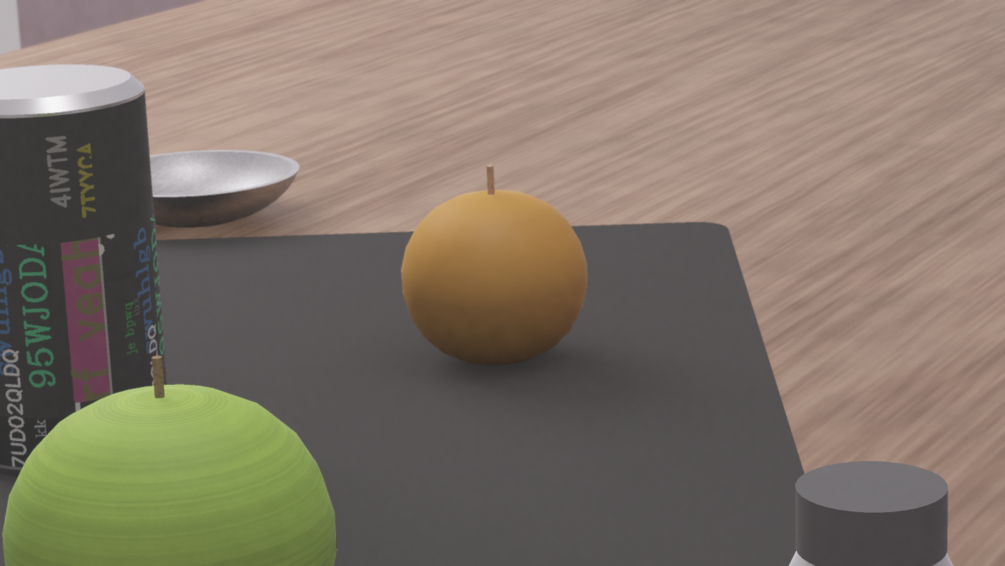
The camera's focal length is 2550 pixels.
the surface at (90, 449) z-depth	0.613 m
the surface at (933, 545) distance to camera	0.498 m
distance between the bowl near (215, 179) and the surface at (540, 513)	0.455 m
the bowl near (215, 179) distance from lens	1.176 m
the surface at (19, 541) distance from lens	0.617 m
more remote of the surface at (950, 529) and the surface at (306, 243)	the surface at (306, 243)
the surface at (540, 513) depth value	0.760 m
